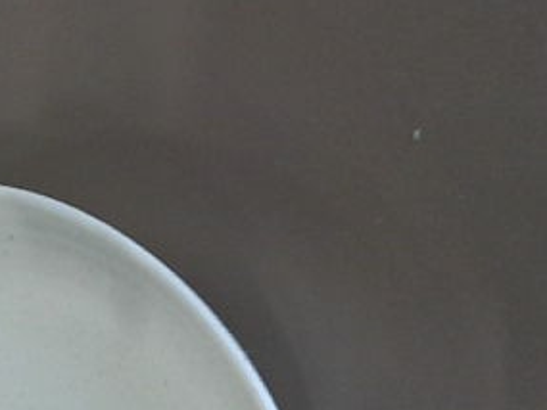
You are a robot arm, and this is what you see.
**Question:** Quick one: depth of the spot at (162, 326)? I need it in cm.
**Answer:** Approx. 22.0 cm

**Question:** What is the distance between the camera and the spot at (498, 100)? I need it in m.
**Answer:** Approx. 0.197 m

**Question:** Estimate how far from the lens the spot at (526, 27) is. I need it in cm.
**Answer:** Approx. 19.4 cm

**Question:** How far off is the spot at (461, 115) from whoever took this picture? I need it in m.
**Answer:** Approx. 0.201 m

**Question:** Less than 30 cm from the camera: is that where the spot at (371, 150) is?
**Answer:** Yes

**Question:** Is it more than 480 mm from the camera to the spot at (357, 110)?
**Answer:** No

